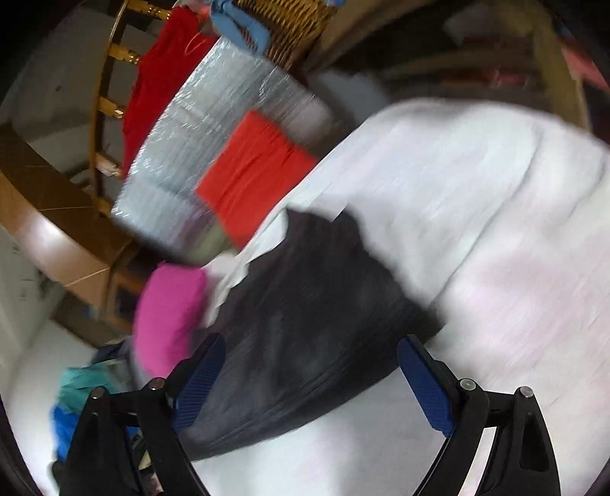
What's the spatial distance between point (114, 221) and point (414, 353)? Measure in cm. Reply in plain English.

Just about 137 cm.

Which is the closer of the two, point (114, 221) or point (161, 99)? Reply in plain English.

The closer one is point (161, 99).

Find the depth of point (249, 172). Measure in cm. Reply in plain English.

I'd estimate 76 cm.

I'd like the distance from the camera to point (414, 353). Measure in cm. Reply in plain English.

Its depth is about 9 cm.

